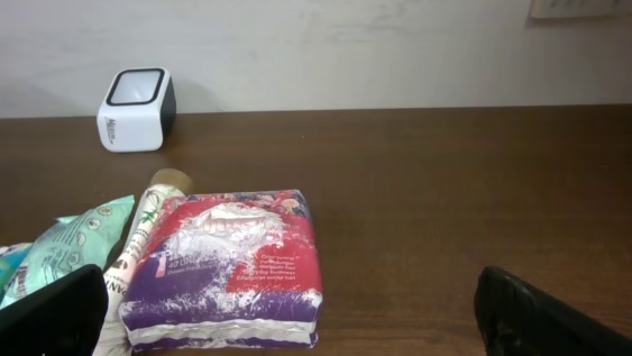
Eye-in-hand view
sideways move to the green wipes pouch located at 75,244: left: 17.2 cm
fingertips to the green wipes pouch located at 75,244 along approach axis: 16.4 cm
